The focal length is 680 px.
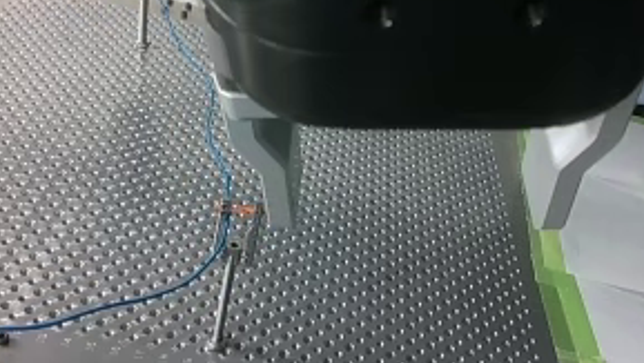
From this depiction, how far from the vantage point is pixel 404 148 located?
0.907 meters

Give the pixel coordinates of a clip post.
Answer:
(235, 232)

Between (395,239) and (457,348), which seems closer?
(457,348)

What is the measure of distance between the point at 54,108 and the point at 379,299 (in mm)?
446

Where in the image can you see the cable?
(210, 103)

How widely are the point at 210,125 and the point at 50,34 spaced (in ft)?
0.898

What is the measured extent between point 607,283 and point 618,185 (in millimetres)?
226

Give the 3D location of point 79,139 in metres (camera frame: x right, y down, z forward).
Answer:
(-0.273, -0.048, 0.785)

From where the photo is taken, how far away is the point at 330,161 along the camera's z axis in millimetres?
849

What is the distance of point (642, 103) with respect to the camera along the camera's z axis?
3.716 ft

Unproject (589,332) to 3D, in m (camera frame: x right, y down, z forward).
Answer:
(0.285, 0.162, 0.709)

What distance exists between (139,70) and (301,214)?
33.0 cm

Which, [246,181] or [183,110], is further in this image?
[183,110]

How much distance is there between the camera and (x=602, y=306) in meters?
0.747

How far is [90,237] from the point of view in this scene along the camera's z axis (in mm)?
675

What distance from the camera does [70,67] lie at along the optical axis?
89.1cm

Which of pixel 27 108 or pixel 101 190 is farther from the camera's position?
pixel 27 108

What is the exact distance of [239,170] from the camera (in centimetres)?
80.0

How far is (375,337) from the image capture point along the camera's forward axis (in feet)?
2.120
